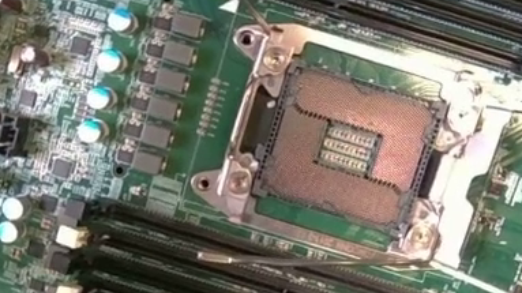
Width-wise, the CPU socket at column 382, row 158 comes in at 8.6 centimetres.
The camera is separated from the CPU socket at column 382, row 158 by 19.9 centimetres.
